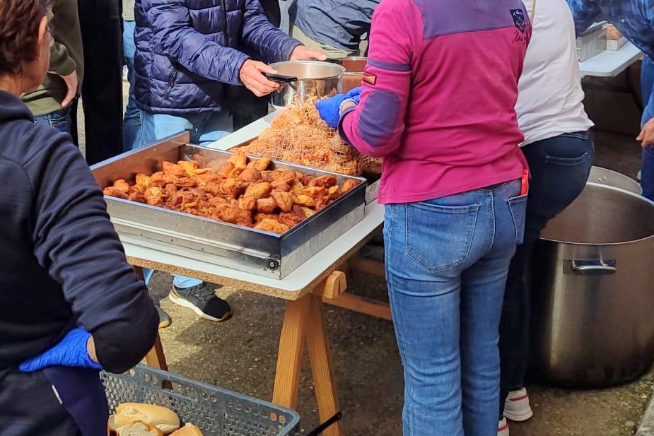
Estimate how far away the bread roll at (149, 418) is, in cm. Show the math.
Edge pixels: (111, 416), (180, 420)
Real span ≈ 18.2 cm
Span in the image = sqrt((180 - 111)^2 + (420 - 416)^2) = 69 px
Focal length ≈ 970 px
Depth = focal length * real span / span in the image = 970 * 18.2 / 69 = 255.9 cm
